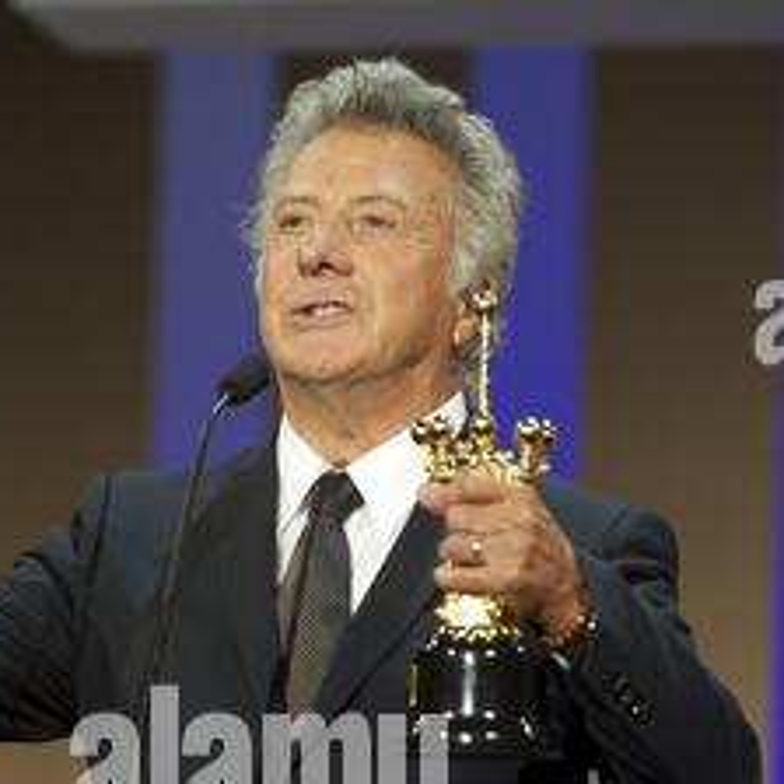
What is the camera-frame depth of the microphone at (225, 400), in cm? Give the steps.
Edges: (268, 361), (146, 683)
Real span across the line of sight ≈ 25.1 cm
Span in the image = √((268 − 146)² + (683 − 361)²) = 344 px
Focal length ≈ 13310 px
Depth = focal length × real span ÷ span in the image = 13310 × 25.1 ÷ 344 = 971.2 cm
